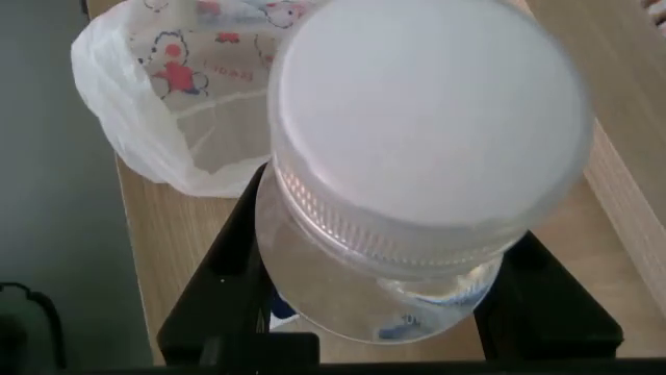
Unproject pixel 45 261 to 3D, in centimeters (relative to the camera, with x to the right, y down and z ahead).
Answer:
(-73.8, 19.1, 87.3)

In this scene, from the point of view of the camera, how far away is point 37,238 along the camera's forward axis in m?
0.886

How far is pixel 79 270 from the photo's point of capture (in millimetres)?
892

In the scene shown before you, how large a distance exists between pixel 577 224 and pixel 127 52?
50.3cm

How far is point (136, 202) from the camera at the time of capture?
1.174ft

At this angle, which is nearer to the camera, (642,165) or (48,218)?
(642,165)

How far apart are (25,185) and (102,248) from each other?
266 millimetres

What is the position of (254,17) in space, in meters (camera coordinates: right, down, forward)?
(-0.095, -0.214, 0.423)

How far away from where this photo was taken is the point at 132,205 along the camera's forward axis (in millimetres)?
356

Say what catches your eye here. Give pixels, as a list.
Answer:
- white cap [427, 115]
- bottle [376, 292]

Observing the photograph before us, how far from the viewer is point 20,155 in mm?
935

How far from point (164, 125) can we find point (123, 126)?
39 mm

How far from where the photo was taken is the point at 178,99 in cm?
40.8

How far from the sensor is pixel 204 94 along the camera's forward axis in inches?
16.52

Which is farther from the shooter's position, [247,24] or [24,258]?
[24,258]

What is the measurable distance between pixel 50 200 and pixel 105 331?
38.8cm

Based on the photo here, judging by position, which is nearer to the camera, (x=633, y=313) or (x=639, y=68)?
(x=639, y=68)

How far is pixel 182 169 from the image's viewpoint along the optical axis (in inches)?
12.63
